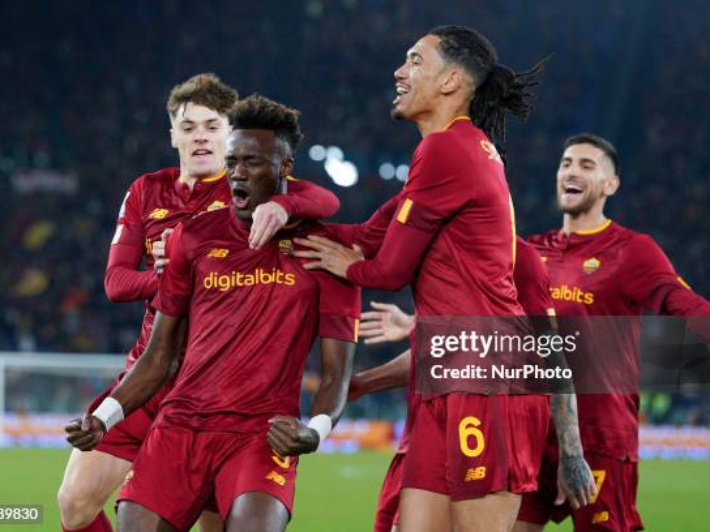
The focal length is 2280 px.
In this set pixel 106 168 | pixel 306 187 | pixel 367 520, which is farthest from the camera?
pixel 106 168

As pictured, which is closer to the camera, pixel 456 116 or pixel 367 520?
pixel 456 116

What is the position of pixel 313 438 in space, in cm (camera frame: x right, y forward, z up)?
(-16, 873, -66)

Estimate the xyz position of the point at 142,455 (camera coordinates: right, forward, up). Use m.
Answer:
(-0.85, 9.18, -0.77)

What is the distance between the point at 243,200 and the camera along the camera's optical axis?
979cm

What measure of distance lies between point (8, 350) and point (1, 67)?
1477 cm

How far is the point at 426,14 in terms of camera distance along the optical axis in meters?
68.6

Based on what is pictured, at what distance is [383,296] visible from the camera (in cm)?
5369

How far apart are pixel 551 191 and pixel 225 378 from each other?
49.6 m

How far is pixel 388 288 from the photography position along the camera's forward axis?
900cm

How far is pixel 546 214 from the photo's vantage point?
57213 mm

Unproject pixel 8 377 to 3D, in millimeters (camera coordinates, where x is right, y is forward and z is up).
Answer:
(-6641, 43654, -2139)

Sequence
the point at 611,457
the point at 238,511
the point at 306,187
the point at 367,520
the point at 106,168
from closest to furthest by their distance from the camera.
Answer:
the point at 238,511, the point at 306,187, the point at 611,457, the point at 367,520, the point at 106,168

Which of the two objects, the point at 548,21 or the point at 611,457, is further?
the point at 548,21

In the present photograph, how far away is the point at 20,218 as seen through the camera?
6002cm

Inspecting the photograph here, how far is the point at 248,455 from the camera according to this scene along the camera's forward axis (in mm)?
8943

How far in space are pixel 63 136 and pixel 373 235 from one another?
54.6 m

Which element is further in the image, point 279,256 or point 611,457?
point 611,457

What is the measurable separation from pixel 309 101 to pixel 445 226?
56803 mm

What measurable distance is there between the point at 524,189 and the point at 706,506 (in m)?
32.4

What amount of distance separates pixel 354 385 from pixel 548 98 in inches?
2140

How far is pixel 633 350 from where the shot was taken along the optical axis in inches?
500

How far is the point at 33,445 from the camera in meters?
44.2
